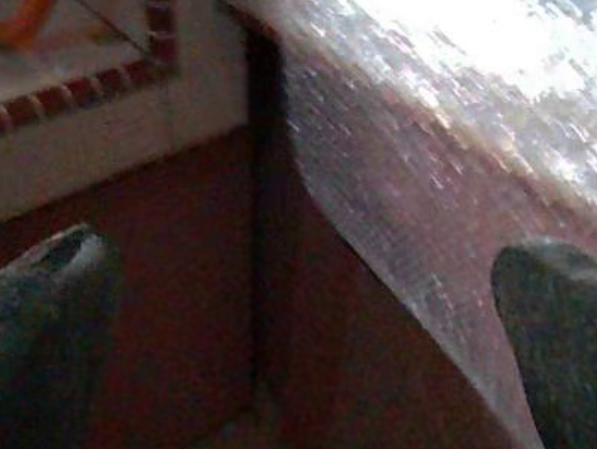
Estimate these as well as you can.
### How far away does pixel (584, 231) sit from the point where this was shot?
198 millimeters

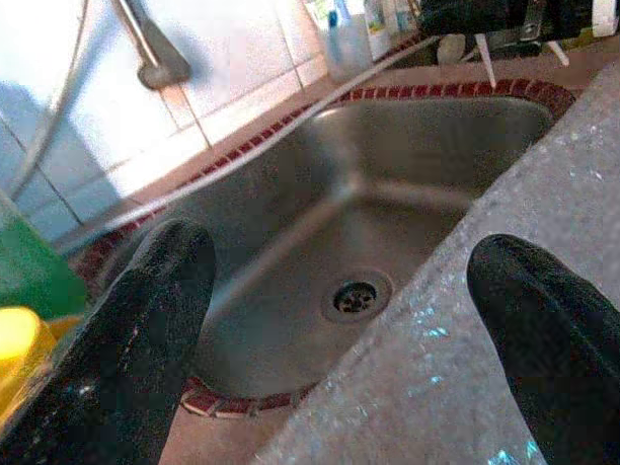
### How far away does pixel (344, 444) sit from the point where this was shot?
147 millimeters

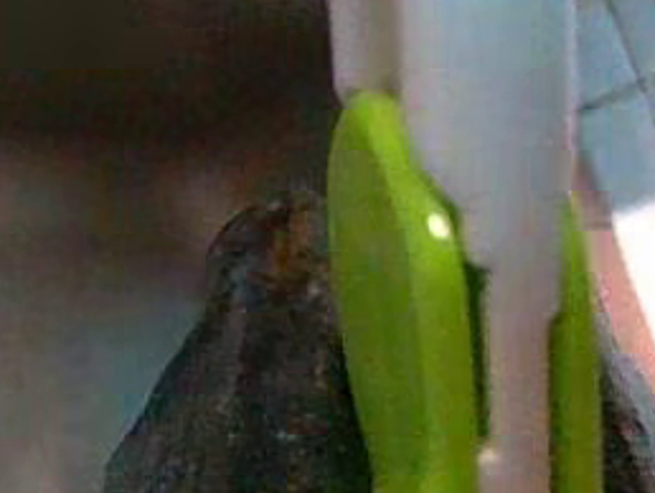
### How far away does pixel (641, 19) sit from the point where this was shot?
484 millimeters

